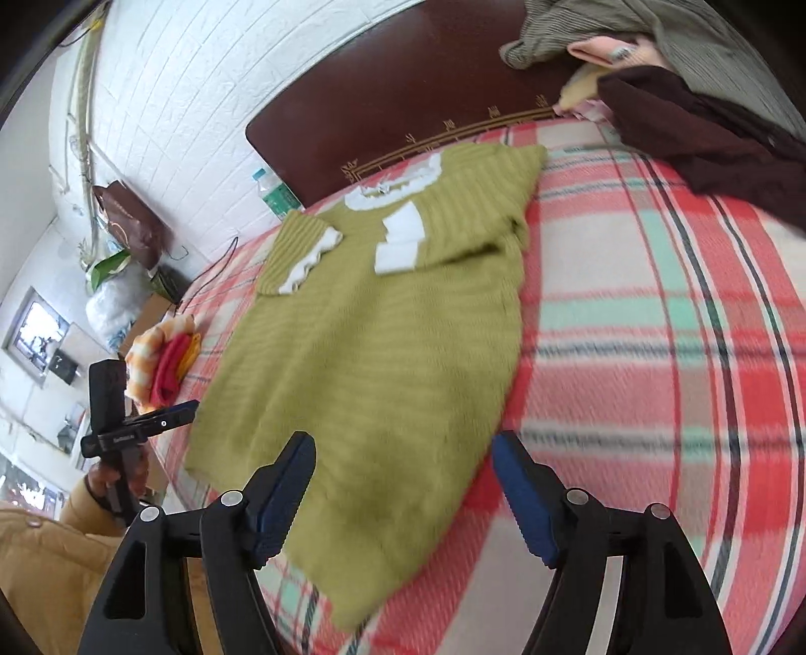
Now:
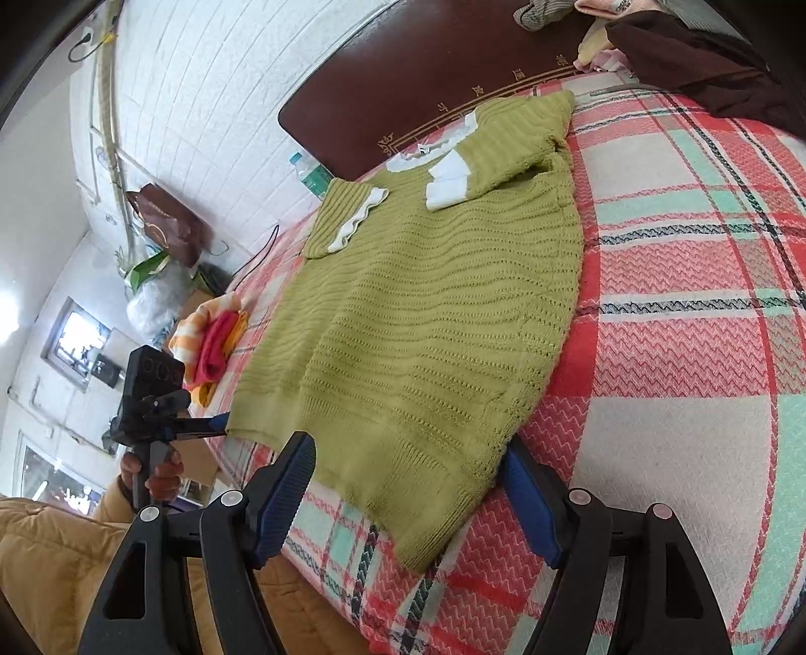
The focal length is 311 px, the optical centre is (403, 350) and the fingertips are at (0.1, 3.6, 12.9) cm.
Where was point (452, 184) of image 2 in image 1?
[402, 250]
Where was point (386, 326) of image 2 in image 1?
[328, 398]
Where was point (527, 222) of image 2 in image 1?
[468, 317]
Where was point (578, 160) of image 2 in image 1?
[535, 238]
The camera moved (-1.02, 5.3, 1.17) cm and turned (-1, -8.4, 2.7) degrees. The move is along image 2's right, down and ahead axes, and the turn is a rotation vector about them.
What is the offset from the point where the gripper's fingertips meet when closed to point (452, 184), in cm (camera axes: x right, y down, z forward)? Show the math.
In image 1: (402, 250)
Lens distortion: too large to triangulate
Estimated depth ≈ 24.2 cm
Right of the camera ≈ 4.3 cm
Down from the camera ≈ -14.5 cm
Offset = (right, down, depth) - fingertips = (4.3, -14.5, 24.2) - (0.1, 3.6, 12.9) = (4.2, -18.1, 11.3) cm
Would the fingertips close on that exact spot? no
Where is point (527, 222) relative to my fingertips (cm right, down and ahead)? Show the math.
In image 1: (468, 317)
Lens distortion: too large to triangulate
Estimated depth ≈ 17.3 cm
Right of the camera ≈ 7.8 cm
Down from the camera ≈ -8.0 cm
Offset = (right, down, depth) - fingertips = (7.8, -8.0, 17.3) - (0.1, 3.6, 12.9) = (7.7, -11.6, 4.4) cm
Would the fingertips close on that exact spot? no
